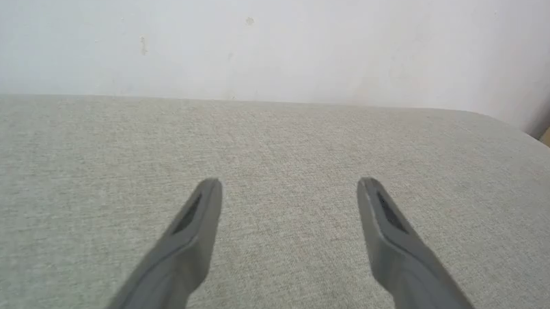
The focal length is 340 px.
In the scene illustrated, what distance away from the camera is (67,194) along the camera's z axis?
19.2 cm

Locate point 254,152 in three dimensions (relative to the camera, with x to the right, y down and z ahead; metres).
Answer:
(-0.015, -0.002, 0.256)

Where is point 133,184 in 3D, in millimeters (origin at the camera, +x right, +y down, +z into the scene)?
(-84, 18, 207)

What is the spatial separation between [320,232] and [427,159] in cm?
16.2

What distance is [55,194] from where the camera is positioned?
0.625 feet

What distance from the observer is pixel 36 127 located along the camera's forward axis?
0.791 ft

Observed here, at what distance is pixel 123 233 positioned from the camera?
0.176 metres

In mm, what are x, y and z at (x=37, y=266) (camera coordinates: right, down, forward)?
(-104, 49, 154)

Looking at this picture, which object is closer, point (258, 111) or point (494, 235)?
point (494, 235)

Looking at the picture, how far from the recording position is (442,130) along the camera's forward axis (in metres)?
0.371

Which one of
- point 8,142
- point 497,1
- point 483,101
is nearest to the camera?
point 8,142

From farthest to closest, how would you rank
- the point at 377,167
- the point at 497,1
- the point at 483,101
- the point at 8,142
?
the point at 483,101 > the point at 497,1 > the point at 377,167 > the point at 8,142

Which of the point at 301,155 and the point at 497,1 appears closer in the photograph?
the point at 301,155

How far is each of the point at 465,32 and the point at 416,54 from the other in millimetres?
106

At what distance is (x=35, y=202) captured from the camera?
18.4 cm

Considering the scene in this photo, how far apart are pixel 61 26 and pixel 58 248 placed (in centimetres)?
29.4

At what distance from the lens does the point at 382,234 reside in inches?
3.02

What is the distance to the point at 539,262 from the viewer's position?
0.713 feet

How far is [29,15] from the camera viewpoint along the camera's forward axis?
342 mm

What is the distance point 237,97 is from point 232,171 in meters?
0.287

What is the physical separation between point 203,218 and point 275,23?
40.5 cm

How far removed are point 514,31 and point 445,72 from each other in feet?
0.544
